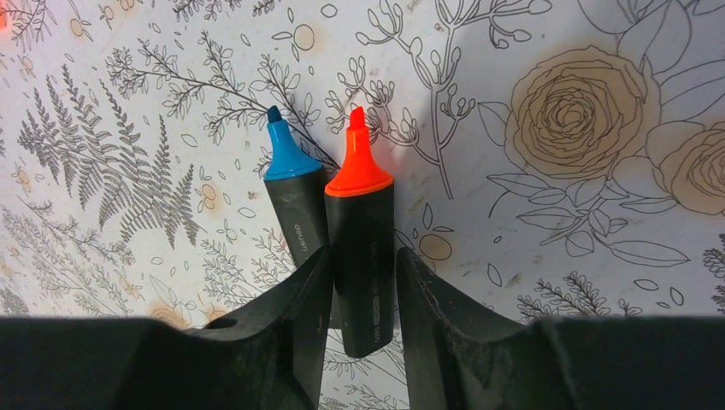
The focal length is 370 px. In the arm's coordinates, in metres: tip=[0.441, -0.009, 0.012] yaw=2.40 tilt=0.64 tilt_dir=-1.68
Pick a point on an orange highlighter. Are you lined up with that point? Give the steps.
Orange highlighter: pixel (358, 191)
Spot straight below the gripper: (364, 254)
Error right in the picture ≈ 0.003 m
Error up in the picture ≈ 0.030 m
Picture right, in the arm's axes = (cos(yaw), sin(yaw)) = (cos(2.40), sin(2.40)) = (-0.737, 0.675)
Picture up, in the arm's axes = (-sin(yaw), cos(yaw)) = (-0.675, -0.737)
Move = error right * picture right + error up * picture up = 0.003 * (-0.737, 0.675) + 0.030 * (-0.675, -0.737) = (-0.022, -0.020) m
New position = tip + move = (0.441, -0.009) + (-0.022, -0.020) = (0.419, -0.029) m
Distance to move = sqrt((-0.022)^2 + (-0.020)^2) = 0.030 m
Lined up (within 0.02 m)? 0.030 >= 0.02, so no
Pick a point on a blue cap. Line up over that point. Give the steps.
Blue cap: pixel (293, 164)
Spot straight below the gripper: (364, 254)
Error right in the picture ≈ -0.026 m
Error up in the picture ≈ 0.036 m
Picture right, in the arm's axes = (cos(yaw), sin(yaw)) = (cos(2.40), sin(2.40)) = (-0.737, 0.675)
Picture up, in the arm's axes = (-sin(yaw), cos(yaw)) = (-0.675, -0.737)
Move = error right * picture right + error up * picture up = -0.026 * (-0.737, 0.675) + 0.036 * (-0.675, -0.737) = (-0.005, -0.044) m
New position = tip + move = (0.441, -0.009) + (-0.005, -0.044) = (0.436, -0.053) m
Distance to move = sqrt((-0.005)^2 + (-0.044)^2) = 0.044 m
Already lined up (within 0.02 m)? 0.044 >= 0.02, so no
